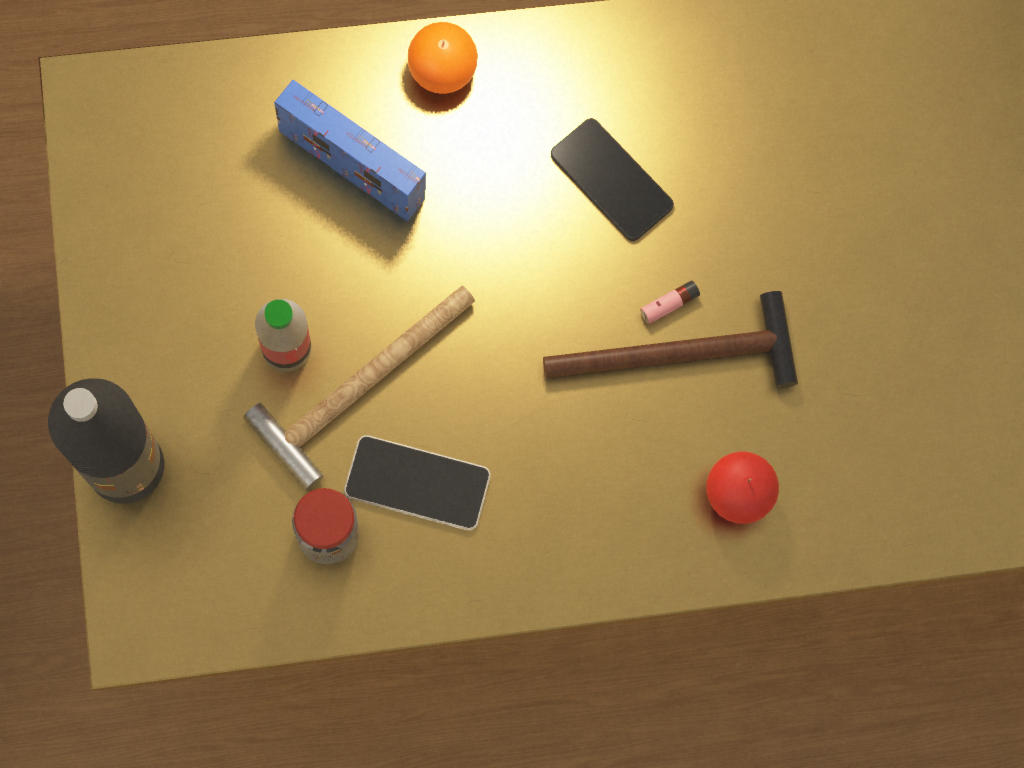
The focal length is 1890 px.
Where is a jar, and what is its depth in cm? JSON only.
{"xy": [325, 526], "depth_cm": 201.2}
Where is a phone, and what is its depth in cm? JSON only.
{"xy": [612, 179], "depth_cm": 223.4}
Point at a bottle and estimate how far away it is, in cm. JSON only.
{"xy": [106, 440], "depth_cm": 187.6}
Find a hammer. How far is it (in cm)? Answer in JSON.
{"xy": [349, 392], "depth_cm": 213.8}
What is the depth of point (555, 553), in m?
2.133
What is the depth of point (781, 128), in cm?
227.0
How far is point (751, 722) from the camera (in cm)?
272.4
